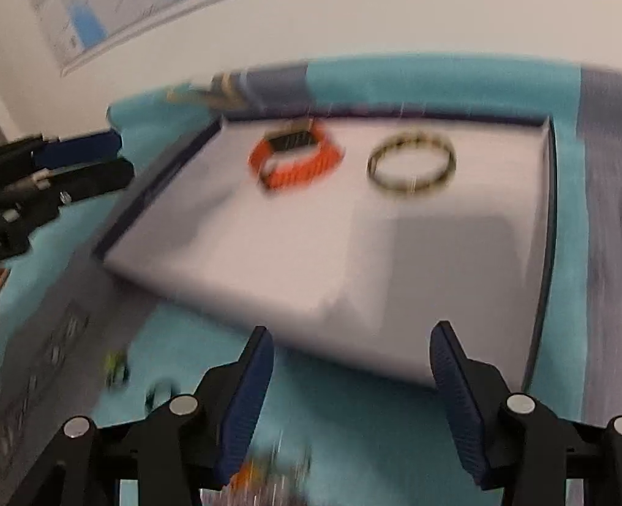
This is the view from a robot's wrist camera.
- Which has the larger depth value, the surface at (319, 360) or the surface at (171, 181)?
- The surface at (171, 181)
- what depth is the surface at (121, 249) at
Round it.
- 0.28m
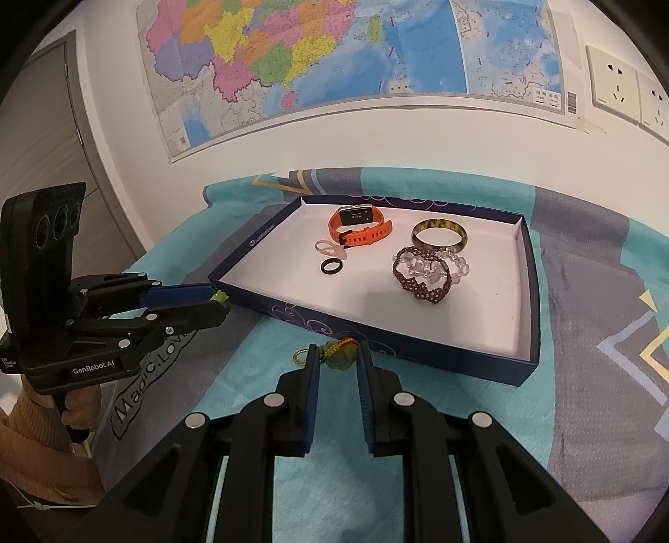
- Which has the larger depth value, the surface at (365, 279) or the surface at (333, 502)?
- The surface at (365, 279)
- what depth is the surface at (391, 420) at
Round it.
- 0.07m
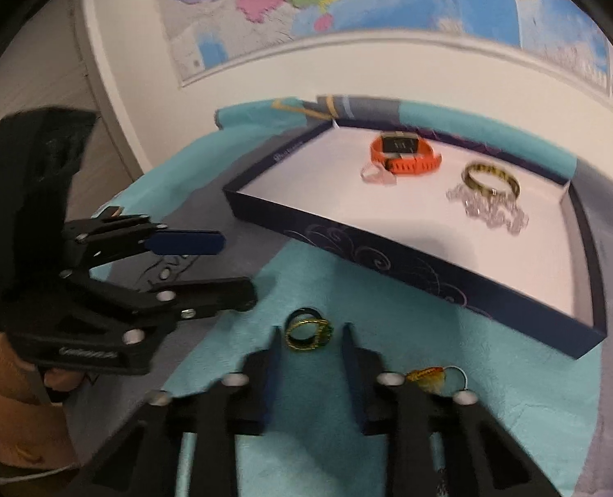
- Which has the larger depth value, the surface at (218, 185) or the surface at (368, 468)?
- The surface at (218, 185)
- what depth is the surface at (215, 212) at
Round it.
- 0.24m
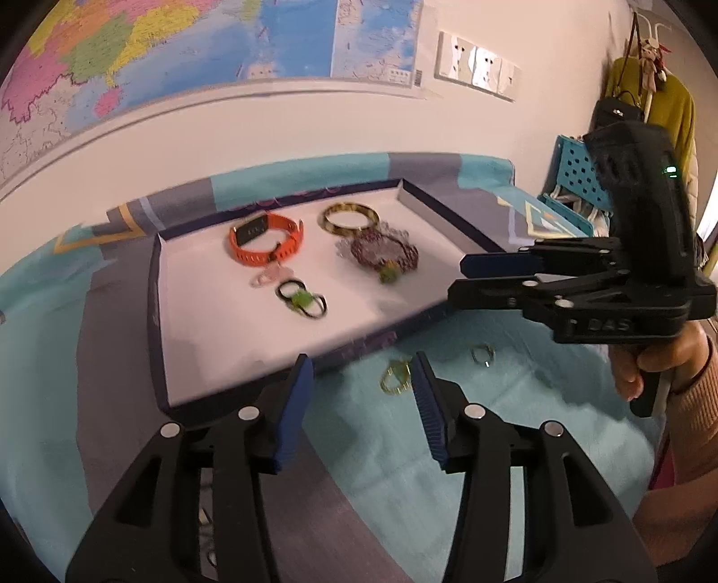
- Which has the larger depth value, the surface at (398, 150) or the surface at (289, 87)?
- The surface at (398, 150)
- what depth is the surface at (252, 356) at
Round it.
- 0.17m
